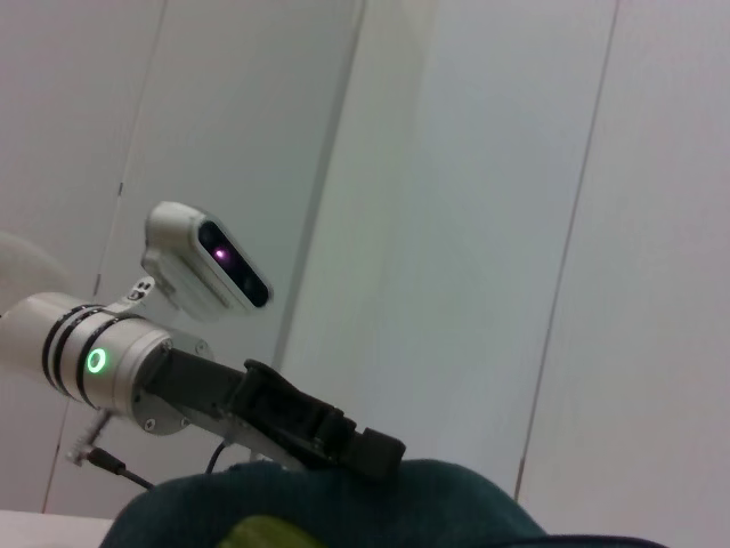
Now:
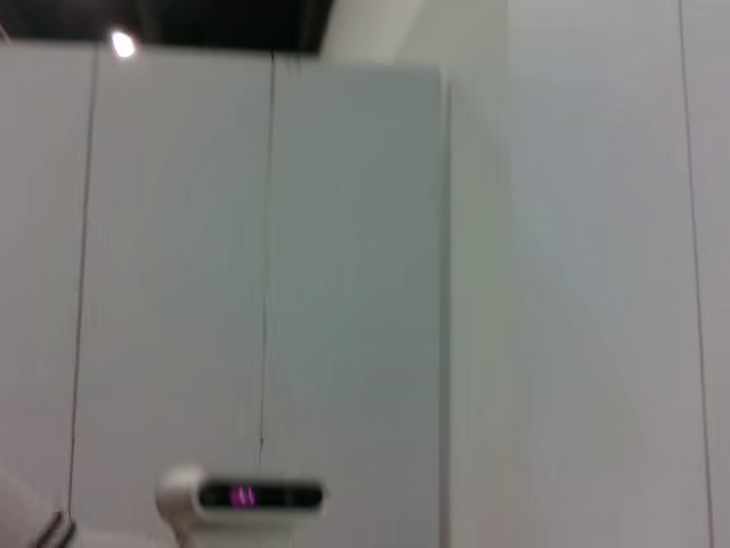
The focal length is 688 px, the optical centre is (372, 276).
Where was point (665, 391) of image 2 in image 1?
[524, 267]
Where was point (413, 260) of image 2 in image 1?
[294, 134]
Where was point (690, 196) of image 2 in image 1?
[593, 93]
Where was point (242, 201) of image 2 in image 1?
[122, 21]
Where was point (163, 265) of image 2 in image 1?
[17, 67]
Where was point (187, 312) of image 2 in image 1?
[35, 126]
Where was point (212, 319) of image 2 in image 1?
[63, 140]
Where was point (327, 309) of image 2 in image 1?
[194, 162]
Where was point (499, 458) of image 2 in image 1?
[341, 330]
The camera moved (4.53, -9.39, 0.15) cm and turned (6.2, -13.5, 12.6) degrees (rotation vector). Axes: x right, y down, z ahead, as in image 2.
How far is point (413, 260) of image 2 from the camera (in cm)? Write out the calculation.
In image 1: (294, 134)
Lens distortion: small
Corrected for the turn = (294, 134) rotated by (-6.2, 13.5, -12.6) degrees = (435, 213)
Disparity in y = 213 − 260 = -47 px
Pixels from centre = 213 − 276 = -63 px
Depth = (focal length × move down − pixels from centre × move ahead) / disparity = (688 × (-9.39) − (-63) × 0.15) / (-47) = (-6460.32 − (-9.45)) / (-47) = -6450.87 / (-47) = 137.3 cm
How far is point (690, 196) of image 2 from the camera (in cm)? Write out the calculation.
In image 1: (593, 93)
Lens distortion: small
Corrected for the turn = (593, 93) rotated by (-6.2, 13.5, -12.6) degrees = (737, 91)
Disparity in y = 91 − 196 = -105 px
Pixels from centre = 91 − 276 = -185 px
Depth = (focal length × move down − pixels from centre × move ahead) / disparity = (688 × (-9.39) − (-185) × 0.15) / (-105) = (-6460.32 − (-27.75)) / (-105) = -6432.57 / (-105) = 61.3 cm
